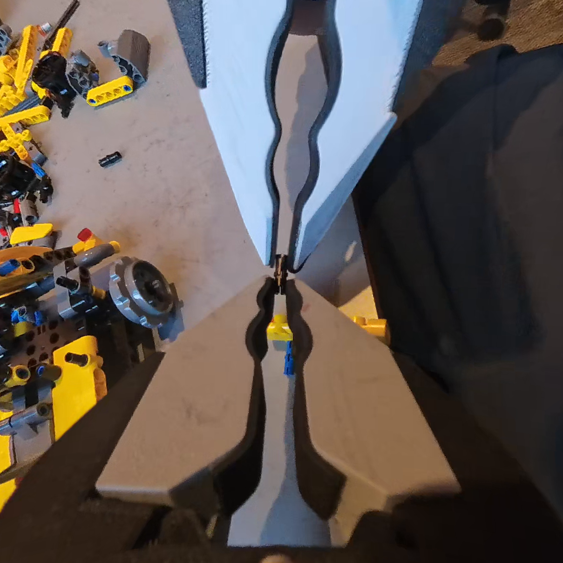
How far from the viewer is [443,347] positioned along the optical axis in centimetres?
24.5

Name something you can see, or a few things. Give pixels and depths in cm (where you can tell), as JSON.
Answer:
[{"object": "small black pin", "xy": [280, 273]}, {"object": "grey table", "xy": [164, 180], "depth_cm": 25.0}]

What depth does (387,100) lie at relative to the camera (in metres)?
0.123

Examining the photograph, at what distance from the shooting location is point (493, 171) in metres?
0.262

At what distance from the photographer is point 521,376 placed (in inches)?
8.34

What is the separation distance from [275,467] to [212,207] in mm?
148

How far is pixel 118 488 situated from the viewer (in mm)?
61

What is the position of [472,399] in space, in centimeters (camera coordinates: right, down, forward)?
(11.7, 7.3, 22.2)

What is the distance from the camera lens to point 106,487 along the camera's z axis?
6.1 cm

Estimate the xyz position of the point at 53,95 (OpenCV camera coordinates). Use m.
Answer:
(-0.183, -0.146, 0.319)

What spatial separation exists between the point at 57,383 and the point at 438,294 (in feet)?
0.758

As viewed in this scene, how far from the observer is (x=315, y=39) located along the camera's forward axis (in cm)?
24.6

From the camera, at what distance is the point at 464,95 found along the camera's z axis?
29.5 cm

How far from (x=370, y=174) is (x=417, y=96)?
0.072 m
